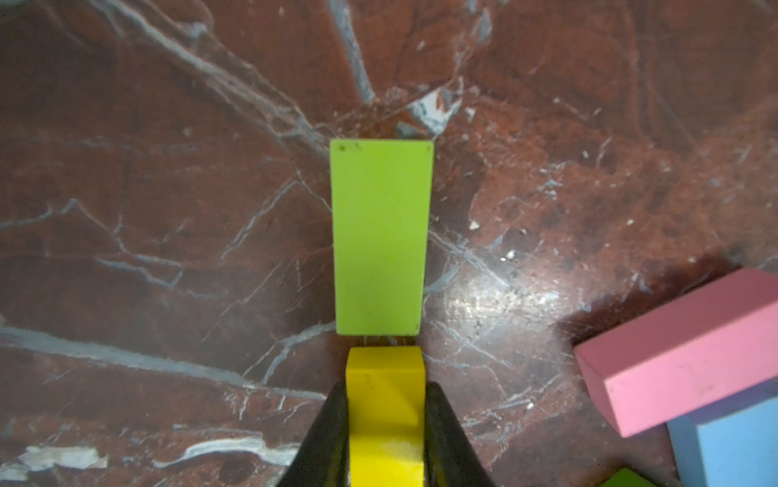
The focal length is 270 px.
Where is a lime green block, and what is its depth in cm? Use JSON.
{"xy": [382, 171], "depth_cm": 6.4}
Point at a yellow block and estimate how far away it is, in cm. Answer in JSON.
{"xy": [385, 371], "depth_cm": 8.3}
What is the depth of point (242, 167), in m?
0.08
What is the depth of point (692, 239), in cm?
8.7
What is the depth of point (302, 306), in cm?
9.0
